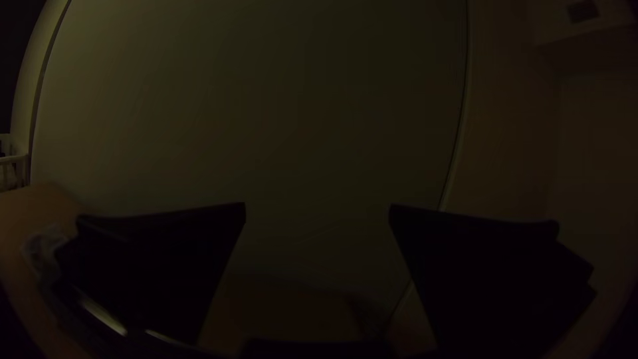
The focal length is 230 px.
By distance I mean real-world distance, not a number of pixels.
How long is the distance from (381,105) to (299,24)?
32.5 centimetres

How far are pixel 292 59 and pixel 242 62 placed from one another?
0.436ft

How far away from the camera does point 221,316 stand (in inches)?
14.15

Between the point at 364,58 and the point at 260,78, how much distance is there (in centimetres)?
29.0

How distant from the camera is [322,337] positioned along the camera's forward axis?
1.240ft

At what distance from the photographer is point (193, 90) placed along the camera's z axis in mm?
532

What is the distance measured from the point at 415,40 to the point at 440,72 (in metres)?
0.13

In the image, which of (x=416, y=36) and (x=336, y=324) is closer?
(x=336, y=324)

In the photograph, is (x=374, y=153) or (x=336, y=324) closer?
(x=336, y=324)

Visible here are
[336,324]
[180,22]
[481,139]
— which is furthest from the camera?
[481,139]

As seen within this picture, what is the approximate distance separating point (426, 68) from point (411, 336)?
0.91 m

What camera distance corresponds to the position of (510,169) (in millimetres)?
489

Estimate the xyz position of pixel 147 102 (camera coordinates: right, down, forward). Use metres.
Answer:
(-0.489, -0.143, 0.510)

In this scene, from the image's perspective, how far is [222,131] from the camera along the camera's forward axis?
552 mm

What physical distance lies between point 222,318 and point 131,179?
475mm

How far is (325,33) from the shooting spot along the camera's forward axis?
22.63 inches

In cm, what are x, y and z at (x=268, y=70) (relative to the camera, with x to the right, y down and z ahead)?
(-12.7, -21.1, 56.0)

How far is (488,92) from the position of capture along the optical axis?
1.919 feet

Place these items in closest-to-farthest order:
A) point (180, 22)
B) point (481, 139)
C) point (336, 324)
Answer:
point (336, 324) → point (180, 22) → point (481, 139)

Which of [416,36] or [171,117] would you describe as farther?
[416,36]

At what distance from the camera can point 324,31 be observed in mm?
574

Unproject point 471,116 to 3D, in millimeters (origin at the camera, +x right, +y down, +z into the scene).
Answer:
(516, -118, 636)

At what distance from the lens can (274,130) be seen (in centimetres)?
57.2
